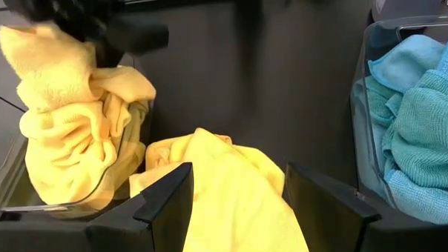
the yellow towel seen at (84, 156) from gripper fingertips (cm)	24.9
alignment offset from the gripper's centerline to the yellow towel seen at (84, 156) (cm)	left by 17.3, then down by 6.6
